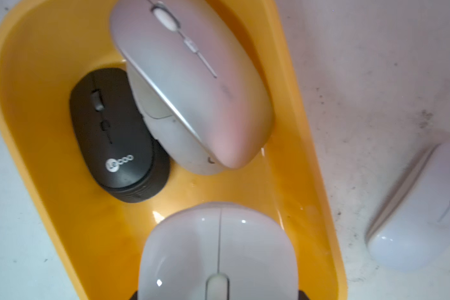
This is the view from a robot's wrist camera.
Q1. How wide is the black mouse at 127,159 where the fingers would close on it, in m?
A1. About 0.05 meters across.

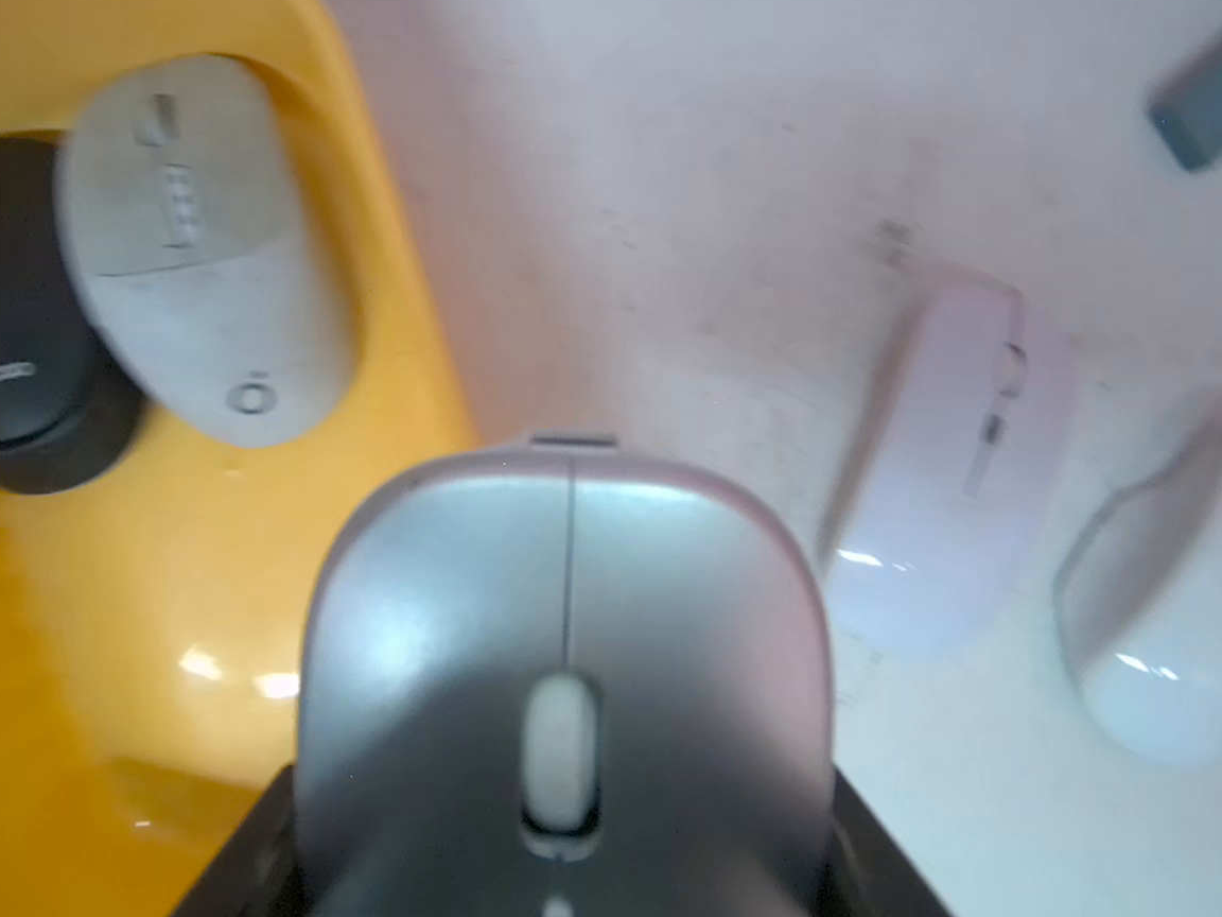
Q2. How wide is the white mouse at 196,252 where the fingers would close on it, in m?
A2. About 0.06 meters across.

